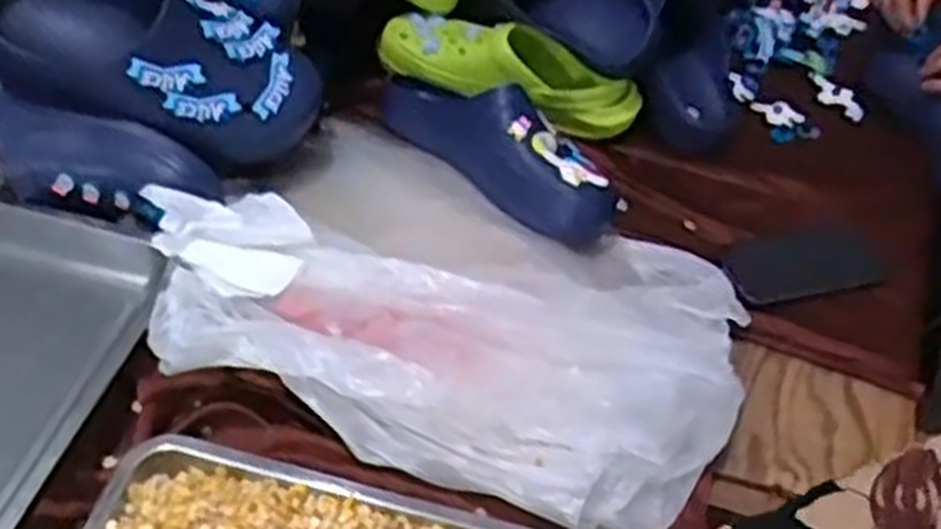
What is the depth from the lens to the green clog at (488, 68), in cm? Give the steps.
Edge pixels: (385, 26), (641, 113)
Actual size across the line of sight ~ 29.0 cm
Size in pixels = sqrt((641 - 385)**2 + (113 - 26)**2) = 270 px
Focal length ~ 1000 px
Distance from the camera = focal length * actual size / size in pixels = 1000 * 29.0 / 270 = 107.4 cm
